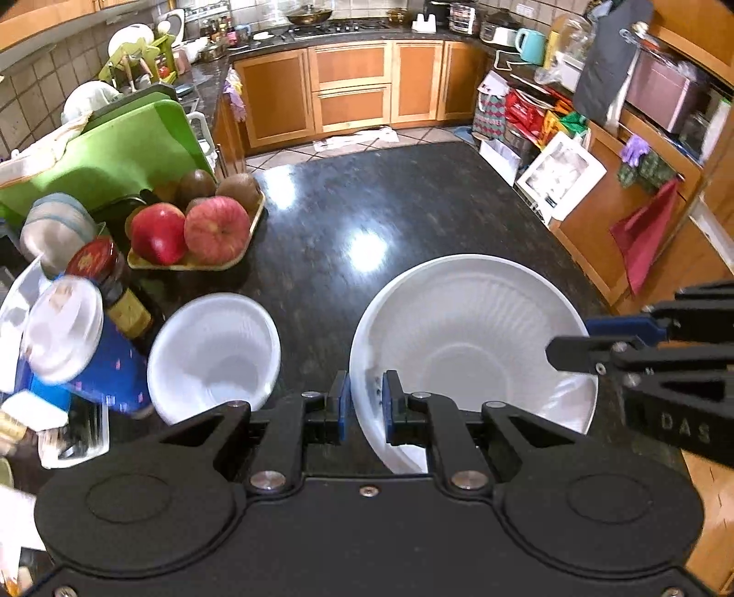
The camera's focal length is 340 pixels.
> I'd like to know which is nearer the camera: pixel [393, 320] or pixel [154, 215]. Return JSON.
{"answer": "pixel [393, 320]"}
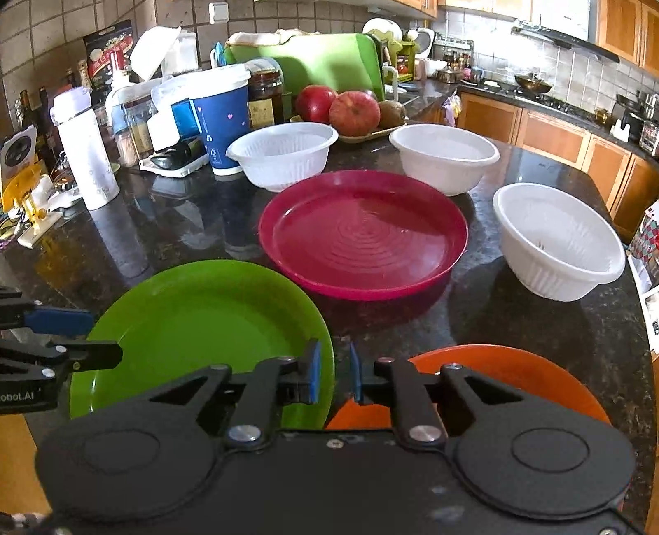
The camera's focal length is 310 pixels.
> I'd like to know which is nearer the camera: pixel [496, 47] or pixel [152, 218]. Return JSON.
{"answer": "pixel [152, 218]"}
